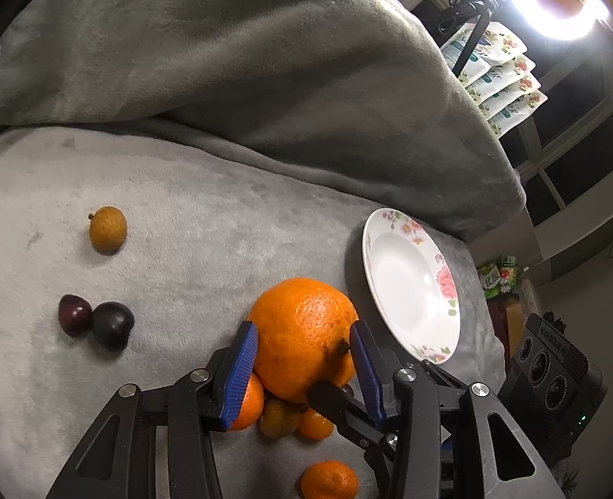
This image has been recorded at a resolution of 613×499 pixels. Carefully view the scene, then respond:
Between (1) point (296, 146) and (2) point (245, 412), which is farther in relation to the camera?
(1) point (296, 146)

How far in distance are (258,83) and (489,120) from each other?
55.4cm

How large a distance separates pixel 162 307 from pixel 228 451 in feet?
0.318

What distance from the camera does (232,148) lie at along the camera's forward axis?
8.79 inches

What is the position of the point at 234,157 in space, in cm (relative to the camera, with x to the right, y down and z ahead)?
(-6.9, -8.9, 22.6)

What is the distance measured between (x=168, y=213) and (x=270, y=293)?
0.317 ft

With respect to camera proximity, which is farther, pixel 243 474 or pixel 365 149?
pixel 365 149

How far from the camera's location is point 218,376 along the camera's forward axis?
0.075 meters

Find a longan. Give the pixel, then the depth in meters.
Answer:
(107, 229), 0.113 meters

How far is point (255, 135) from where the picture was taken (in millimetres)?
229

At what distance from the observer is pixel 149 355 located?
11.5 cm

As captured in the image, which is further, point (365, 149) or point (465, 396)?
point (365, 149)

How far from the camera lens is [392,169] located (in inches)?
11.39

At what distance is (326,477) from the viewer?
4.20 inches

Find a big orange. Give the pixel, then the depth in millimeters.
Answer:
(302,338), 120 millimeters

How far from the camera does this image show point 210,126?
205mm

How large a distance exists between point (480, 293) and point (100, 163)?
24.26 inches

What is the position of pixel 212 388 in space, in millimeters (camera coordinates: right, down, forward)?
(-32, 47, 72)

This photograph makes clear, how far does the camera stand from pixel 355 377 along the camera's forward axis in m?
0.184
